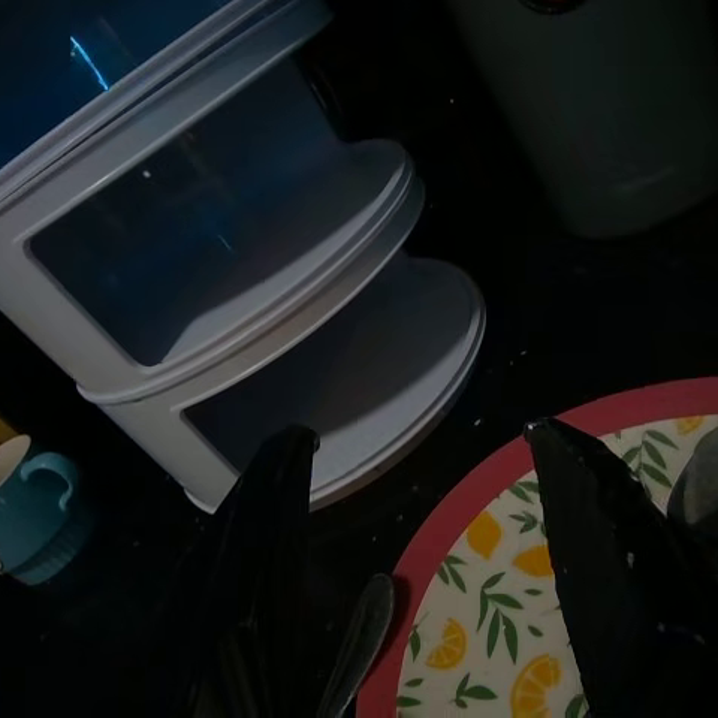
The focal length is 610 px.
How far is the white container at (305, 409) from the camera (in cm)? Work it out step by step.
Real size ≈ 19.9 cm
Edge pixels: (174, 476), (483, 320)
Size in the image = √((483 − 174)² + (476 − 320)²) = 346 px
Distance from the camera = focal length × real size ÷ size in the image = 610 × 19.9 ÷ 346 = 35.1 cm
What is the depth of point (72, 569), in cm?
42.5
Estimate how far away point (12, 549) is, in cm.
40.7
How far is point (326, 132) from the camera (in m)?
0.422
